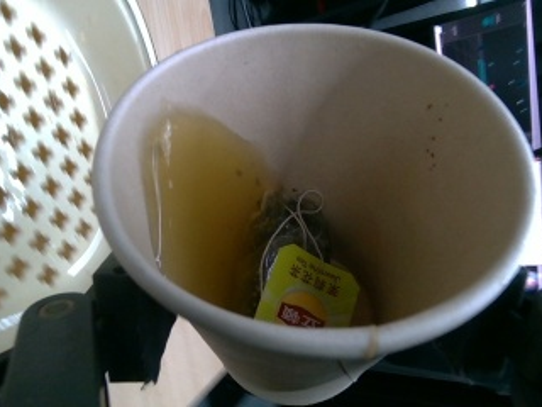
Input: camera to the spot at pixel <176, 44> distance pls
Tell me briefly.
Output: Somewhere near 0.368 meters.
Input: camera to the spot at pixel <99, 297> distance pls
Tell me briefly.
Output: Somewhere near 0.069 meters.
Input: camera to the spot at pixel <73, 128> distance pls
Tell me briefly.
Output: Somewhere near 0.146 meters.
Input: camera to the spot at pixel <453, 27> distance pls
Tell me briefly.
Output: Somewhere near 1.641 meters.
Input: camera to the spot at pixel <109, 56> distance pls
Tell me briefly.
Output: Somewhere near 0.152 meters.
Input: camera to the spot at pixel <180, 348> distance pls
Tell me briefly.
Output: Somewhere near 0.335 meters.
